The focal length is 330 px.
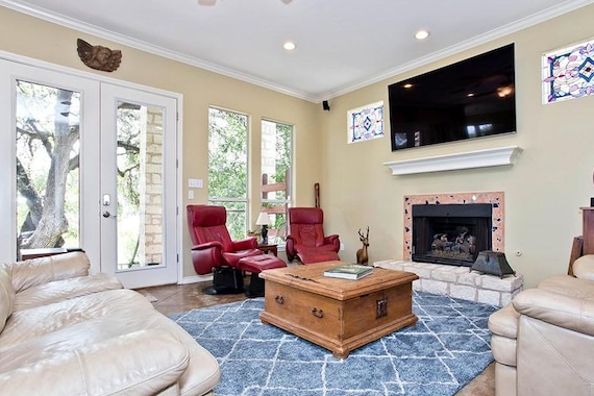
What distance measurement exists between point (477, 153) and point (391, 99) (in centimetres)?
151

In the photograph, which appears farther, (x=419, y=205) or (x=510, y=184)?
(x=419, y=205)

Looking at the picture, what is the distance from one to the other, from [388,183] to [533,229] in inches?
75.0

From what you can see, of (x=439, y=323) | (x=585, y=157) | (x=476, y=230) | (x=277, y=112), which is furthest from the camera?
(x=277, y=112)

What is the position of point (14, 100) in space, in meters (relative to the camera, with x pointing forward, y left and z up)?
(3.33, 2.75, 0.94)

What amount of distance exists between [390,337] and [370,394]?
74cm

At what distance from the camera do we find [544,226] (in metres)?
3.25

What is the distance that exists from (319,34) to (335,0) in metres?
0.64

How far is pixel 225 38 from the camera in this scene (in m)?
3.87

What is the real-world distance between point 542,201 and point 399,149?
6.03 feet

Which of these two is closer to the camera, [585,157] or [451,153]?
[585,157]

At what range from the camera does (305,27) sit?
362 centimetres

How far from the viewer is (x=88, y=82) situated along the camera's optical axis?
12.2 feet

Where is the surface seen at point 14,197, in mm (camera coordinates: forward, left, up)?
(3281, 2726, 2)

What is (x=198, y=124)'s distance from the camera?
4505 mm

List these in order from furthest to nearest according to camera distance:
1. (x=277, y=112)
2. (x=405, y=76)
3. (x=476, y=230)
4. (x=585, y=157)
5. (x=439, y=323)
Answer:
(x=277, y=112) > (x=405, y=76) > (x=476, y=230) > (x=585, y=157) > (x=439, y=323)

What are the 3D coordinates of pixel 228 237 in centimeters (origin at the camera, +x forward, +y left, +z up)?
(427, 88, -51)

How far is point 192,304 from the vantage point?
3.28 meters

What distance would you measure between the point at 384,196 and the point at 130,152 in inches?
134

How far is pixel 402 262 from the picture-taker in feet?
13.6

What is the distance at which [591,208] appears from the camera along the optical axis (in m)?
2.60

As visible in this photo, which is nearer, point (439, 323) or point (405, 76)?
point (439, 323)

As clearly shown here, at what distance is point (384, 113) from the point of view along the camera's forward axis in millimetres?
4832
